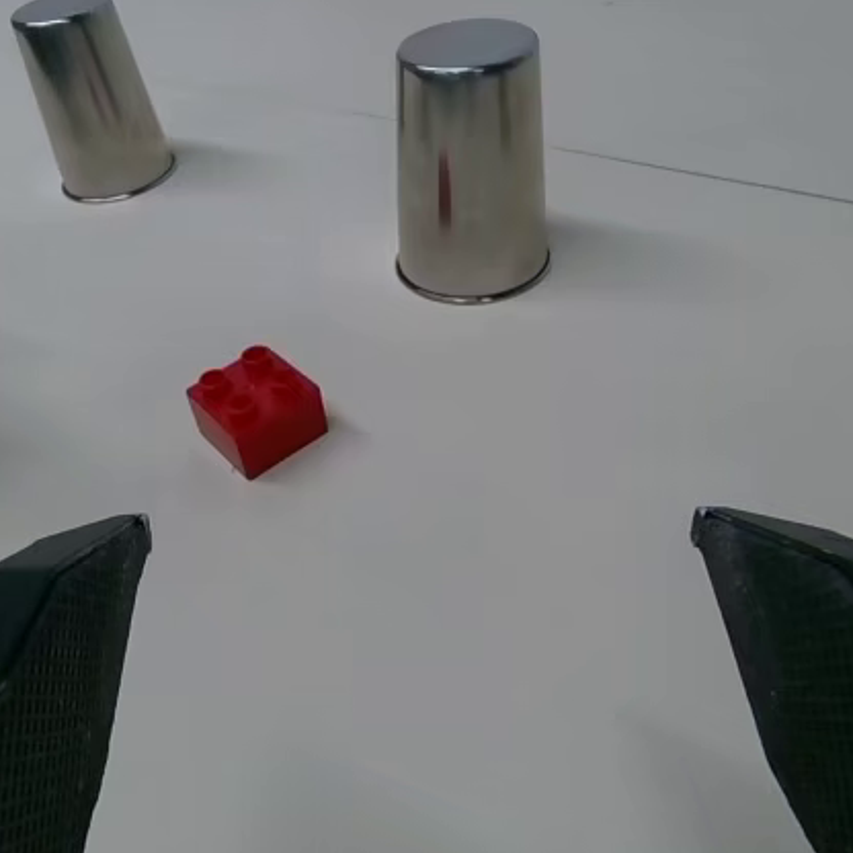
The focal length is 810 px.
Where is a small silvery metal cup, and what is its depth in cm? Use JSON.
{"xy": [99, 117], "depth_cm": 35.4}
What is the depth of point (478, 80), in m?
0.232
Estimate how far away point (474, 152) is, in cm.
24.7
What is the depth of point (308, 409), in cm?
23.2
